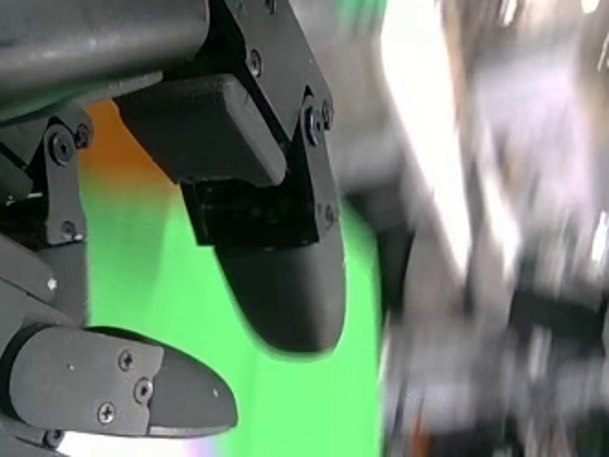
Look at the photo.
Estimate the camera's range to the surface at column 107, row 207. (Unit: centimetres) About 41.0 cm
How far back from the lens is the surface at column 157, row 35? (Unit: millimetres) About 82 mm
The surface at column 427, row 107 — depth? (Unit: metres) About 1.303 m
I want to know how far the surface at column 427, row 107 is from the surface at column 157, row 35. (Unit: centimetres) About 125.6 cm
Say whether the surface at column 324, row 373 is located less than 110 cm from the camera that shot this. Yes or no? Yes
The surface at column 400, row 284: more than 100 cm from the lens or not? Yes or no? Yes
